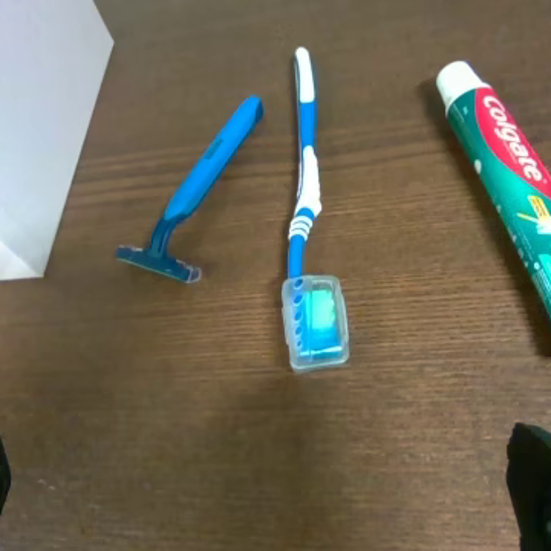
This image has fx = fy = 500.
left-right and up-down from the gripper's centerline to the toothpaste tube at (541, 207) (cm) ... right 11.2, up 1.6
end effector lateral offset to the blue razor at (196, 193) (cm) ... left 2.4
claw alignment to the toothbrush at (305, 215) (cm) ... right 2.6, up 0.4
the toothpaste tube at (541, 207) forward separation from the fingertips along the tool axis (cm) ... 11.0
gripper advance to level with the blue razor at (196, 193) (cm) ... 15.8
